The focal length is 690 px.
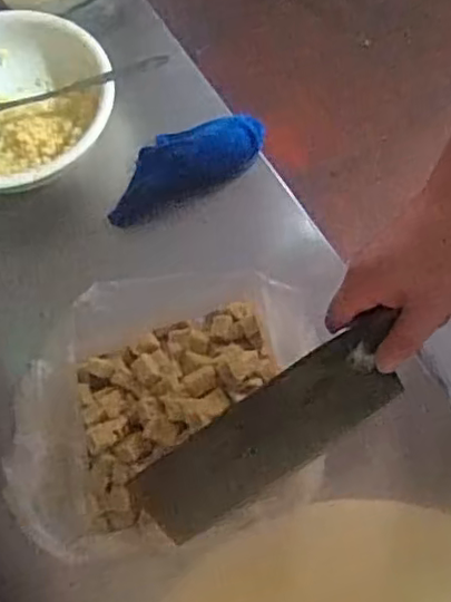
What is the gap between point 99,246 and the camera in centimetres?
98.6

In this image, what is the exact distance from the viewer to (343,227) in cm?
184.0

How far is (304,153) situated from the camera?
186.8cm

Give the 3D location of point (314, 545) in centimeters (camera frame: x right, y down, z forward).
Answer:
(8.1, 22.0, 62.3)

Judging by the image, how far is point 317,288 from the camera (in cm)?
76.7

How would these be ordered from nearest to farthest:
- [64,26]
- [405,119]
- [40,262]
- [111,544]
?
1. [111,544]
2. [64,26]
3. [40,262]
4. [405,119]

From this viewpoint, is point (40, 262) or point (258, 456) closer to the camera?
point (258, 456)

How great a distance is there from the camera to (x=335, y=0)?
1905 mm

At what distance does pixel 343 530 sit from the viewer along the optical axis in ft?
2.048

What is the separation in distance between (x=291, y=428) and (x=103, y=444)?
0.806 ft

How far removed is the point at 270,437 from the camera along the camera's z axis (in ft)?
1.714

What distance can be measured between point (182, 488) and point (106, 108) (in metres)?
0.496

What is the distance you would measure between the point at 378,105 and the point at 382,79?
7.4cm

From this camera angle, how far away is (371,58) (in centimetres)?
189.3

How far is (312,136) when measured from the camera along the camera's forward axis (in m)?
1.872

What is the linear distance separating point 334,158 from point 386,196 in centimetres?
17.8

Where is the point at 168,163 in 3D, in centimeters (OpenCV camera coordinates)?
(-6.7, -16.6, 84.2)

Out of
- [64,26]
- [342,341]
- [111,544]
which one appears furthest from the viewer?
[64,26]

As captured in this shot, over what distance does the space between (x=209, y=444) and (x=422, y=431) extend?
347mm

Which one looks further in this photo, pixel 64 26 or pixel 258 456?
pixel 64 26

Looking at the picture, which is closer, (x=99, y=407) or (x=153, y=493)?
(x=153, y=493)

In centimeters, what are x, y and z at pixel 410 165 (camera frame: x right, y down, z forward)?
(51.3, -37.5, 187.2)

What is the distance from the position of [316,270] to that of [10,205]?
0.421 metres
